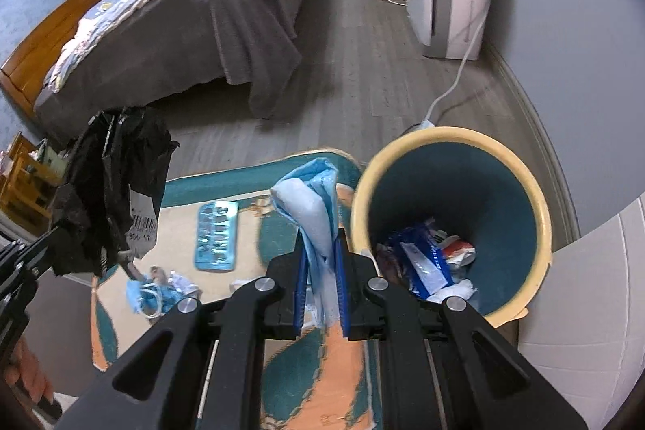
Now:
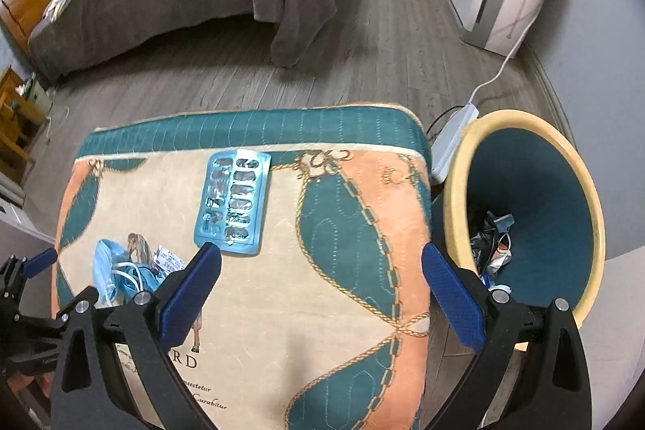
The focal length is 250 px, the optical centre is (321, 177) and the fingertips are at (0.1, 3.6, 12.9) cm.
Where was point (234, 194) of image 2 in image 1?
[216, 231]
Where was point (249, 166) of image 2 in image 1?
[223, 212]
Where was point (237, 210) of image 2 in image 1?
[219, 241]
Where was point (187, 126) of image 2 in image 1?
[184, 187]
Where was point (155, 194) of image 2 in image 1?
[167, 237]
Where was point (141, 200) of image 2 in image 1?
[157, 242]
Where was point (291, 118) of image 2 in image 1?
[249, 174]
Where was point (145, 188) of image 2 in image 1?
[159, 234]
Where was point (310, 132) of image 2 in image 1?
[261, 183]
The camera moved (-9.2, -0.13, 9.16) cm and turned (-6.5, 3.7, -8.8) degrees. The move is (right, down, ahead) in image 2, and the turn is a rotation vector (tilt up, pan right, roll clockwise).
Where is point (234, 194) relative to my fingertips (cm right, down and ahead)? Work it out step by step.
Match in image 1: (216, 231)
Lens distortion: too large to triangulate
Depth by eye ≈ 22.4 cm
Right of the camera ≈ -8.1 cm
Down from the camera ≈ 1.6 cm
From the fingertips = (right, down, depth) − fingertips = (-8.1, 1.6, 22.4) − (0.1, 3.6, 12.9) = (-8.2, -2.0, 9.5) cm
Would the fingertips close on that exact spot? no
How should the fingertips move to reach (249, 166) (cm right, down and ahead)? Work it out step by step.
Match in image 1: (223, 212)
Lens distortion: too large to triangulate
Depth by eye ≈ 23.2 cm
Right of the camera = (x − centre x) × depth / focal length = (249 − 321) × 23.2 / 250 = -6.7 cm
Down from the camera = (y − centre y) × depth / focal length = (166 − 177) × 23.2 / 250 = -1.0 cm
From the fingertips = (right, down, depth) − fingertips = (-6.7, -1.0, 23.2) − (0.1, 3.6, 12.9) = (-6.8, -4.6, 10.3) cm
Would the fingertips close on that exact spot? no
